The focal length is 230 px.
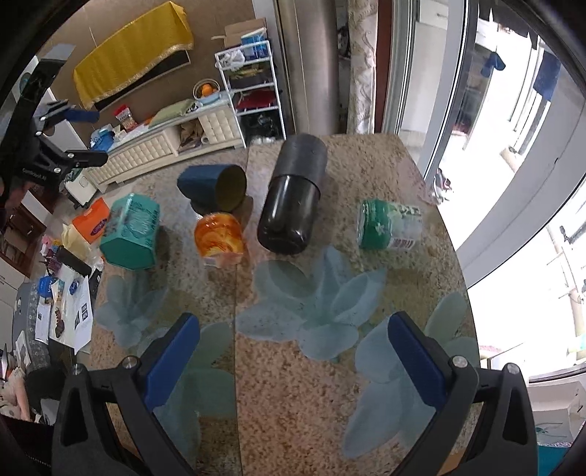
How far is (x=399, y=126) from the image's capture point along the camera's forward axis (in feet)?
4.29

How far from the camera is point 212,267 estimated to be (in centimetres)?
31.6

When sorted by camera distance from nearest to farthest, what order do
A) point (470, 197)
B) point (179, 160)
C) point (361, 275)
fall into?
point (361, 275), point (470, 197), point (179, 160)

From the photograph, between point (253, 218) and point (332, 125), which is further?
point (332, 125)

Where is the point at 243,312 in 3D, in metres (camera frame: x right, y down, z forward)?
(-0.067, 0.082, 0.279)

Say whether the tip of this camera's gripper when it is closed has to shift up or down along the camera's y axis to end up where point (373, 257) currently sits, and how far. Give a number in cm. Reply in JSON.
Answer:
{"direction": "up", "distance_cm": 2.6}

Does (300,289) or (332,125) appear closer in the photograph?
(300,289)

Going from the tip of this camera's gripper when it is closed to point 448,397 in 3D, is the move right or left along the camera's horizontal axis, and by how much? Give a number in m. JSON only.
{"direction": "right", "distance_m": 0.050}

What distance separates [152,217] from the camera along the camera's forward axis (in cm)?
30.7

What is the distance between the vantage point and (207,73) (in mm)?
1248

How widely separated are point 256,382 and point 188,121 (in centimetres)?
198.6

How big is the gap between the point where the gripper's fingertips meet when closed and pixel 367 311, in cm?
16.4

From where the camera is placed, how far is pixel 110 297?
31.3 centimetres

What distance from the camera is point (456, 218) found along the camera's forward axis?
3.715 feet

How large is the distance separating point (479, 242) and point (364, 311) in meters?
0.72

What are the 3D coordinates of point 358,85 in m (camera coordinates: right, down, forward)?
(0.378, -0.983, 1.049)

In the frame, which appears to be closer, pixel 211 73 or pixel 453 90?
pixel 453 90

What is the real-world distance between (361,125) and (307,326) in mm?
1443

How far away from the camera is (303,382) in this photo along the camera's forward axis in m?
0.23

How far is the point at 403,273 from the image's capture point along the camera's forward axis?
0.910ft

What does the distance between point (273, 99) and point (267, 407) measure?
161.5 centimetres

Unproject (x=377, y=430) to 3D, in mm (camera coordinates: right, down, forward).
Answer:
(97, 214, 188)

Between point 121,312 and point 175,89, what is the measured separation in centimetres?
187.6

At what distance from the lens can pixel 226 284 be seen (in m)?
0.30

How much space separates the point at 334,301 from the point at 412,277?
0.11 m

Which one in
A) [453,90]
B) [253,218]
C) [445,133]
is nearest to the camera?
[253,218]

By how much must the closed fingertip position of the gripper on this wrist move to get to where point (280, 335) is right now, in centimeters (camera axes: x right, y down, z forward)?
(-1.9, 6.9, 13.1)
